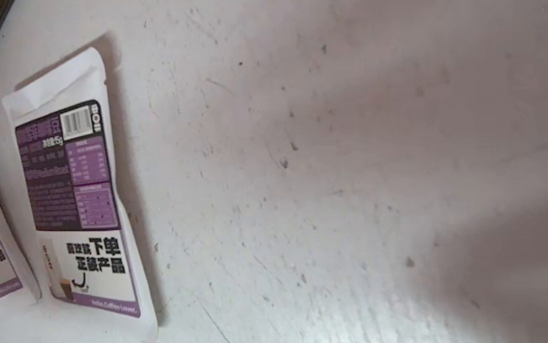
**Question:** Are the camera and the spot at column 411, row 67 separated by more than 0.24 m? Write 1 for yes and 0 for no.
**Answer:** 0

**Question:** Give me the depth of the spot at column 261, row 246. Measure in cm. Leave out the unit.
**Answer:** 15.3

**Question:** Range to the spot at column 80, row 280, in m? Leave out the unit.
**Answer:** 0.207

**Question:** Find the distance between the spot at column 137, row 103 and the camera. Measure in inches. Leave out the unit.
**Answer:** 6.9

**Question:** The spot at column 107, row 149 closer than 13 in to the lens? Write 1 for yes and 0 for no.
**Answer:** 1

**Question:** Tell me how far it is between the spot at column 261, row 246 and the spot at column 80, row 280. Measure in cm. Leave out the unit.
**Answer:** 11.5

